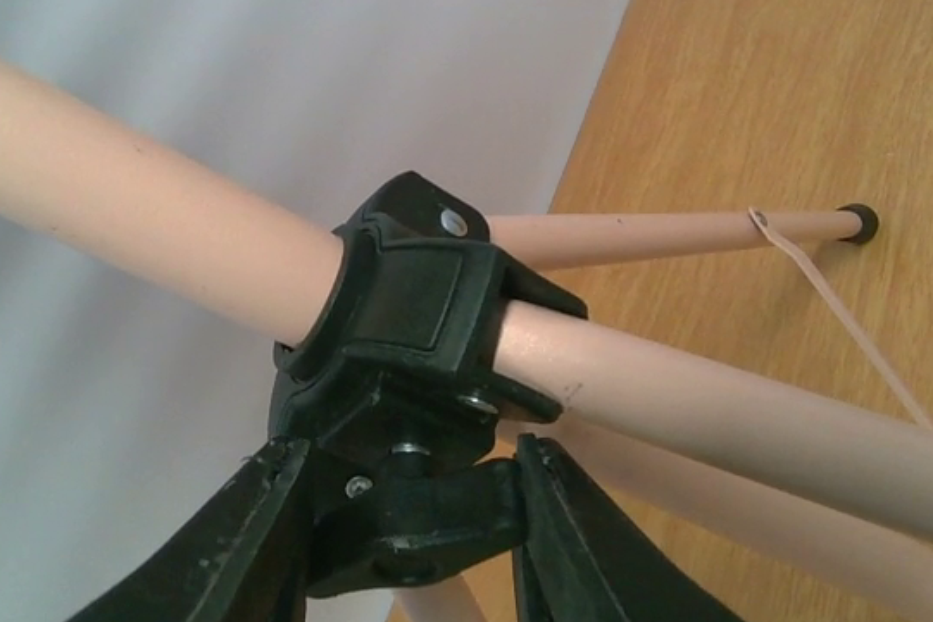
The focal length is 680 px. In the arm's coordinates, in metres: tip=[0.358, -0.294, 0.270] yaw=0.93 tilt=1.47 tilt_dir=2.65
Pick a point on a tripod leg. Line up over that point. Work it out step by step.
Tripod leg: pixel (547, 242)
Going straight down, the gripper lands at: (414, 475)
Gap right in the image ≈ 0.010 m
Gap up in the image ≈ 0.066 m
Image right, in the arm's axes = (cos(yaw), sin(yaw)) = (cos(0.93), sin(0.93)) = (0.598, 0.802)
Image up, in the arm's axes = (-sin(yaw), cos(yaw)) = (-0.802, 0.598)
Move = gap right × image right + gap up × image up = 0.010 × (0.598, 0.802) + 0.066 × (-0.802, 0.598) = (-0.047, 0.047) m
New position = tip + move = (0.358, -0.294) + (-0.047, 0.047) = (0.311, -0.247) m
Distance to move = √((-0.047)² + 0.047²) = 0.066 m
Lined up before moving (within 0.02 m)? 0.066 ≥ 0.02, so no
